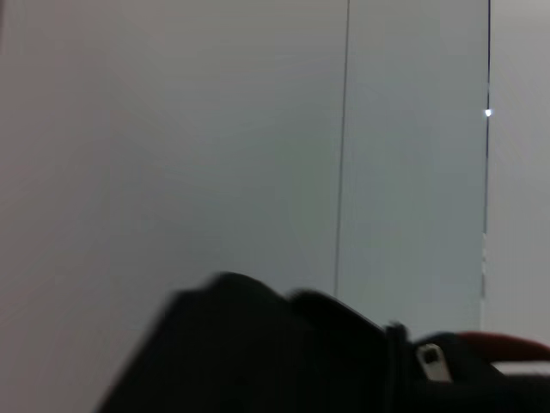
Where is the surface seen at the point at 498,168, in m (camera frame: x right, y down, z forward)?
(0.419, -0.075, 0.968)

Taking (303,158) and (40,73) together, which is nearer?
(40,73)

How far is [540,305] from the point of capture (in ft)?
2.941

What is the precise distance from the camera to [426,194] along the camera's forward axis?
833mm

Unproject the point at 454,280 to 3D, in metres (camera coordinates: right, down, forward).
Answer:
(0.312, 0.120, 0.891)

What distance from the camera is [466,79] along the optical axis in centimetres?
93.5

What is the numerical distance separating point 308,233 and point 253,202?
0.330 ft

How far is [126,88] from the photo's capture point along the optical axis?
1.491ft

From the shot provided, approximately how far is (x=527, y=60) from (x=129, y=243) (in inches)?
32.45

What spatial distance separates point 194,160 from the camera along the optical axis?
506 mm

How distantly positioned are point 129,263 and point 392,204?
0.433m

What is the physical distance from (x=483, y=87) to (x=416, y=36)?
0.237 metres

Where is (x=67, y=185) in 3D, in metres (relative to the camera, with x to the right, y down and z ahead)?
(-0.159, -0.019, 0.416)

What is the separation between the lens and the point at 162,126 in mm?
480

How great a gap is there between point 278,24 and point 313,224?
0.772ft

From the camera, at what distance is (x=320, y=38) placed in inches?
25.77

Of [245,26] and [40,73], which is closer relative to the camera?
[40,73]

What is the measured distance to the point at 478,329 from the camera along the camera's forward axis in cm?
95.5

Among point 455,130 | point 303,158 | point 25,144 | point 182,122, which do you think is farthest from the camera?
point 455,130

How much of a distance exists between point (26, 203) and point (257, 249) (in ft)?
0.813

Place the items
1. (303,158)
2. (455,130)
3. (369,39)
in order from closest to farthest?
(303,158) → (369,39) → (455,130)

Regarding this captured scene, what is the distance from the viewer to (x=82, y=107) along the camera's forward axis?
16.74 inches

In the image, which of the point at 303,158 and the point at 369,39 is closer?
the point at 303,158
